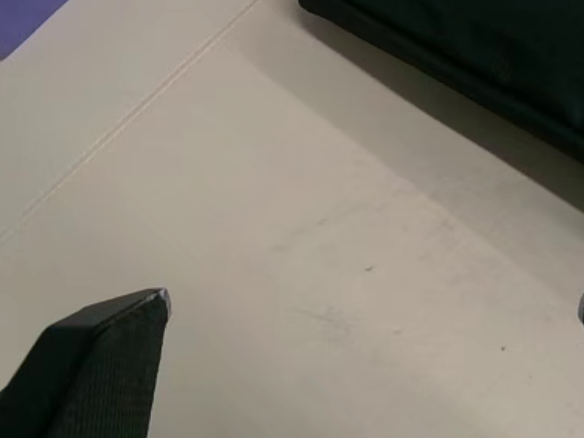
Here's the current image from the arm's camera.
Q1. I'd like the distance from the camera to pixel [52, 28]. In inches, please. No need to be exact. Digits only.
A1. 15

Q2. Between pixel [79, 410] and pixel [216, 123], which is nearer the lens?
A2. pixel [79, 410]

Q3. how far away is pixel [239, 92] from pixel [347, 20]
In inches, please. No need to be exact. Digits only.
A3. 3

Q4. depth of pixel [239, 92]
In inches, please. No need to be exact. Digits only.
A4. 12

Q5. Along the viewing direction, how far away is pixel [347, 20] in inches? No need to be exact. Digits only.
A5. 11

Q6. Give the depth of pixel [359, 132] relative to the camera. In inches, please. No need to be exact. Digits only.
A6. 11

Q7. How much is the distance from pixel [79, 410] to pixel [216, 123] in inches? No need to be exact. Digits only.
A7. 10

